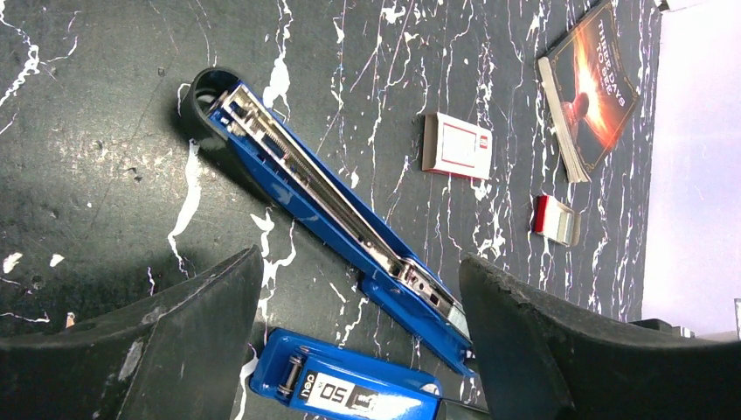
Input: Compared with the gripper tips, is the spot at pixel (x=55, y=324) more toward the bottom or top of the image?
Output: bottom
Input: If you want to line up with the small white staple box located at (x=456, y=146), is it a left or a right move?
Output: right
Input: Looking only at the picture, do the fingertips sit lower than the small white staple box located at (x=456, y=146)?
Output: yes
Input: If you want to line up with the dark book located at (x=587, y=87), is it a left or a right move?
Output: right
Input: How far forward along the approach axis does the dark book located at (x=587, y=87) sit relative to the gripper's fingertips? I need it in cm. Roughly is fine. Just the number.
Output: 30
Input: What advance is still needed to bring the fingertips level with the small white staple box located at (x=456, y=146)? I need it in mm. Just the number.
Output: 127
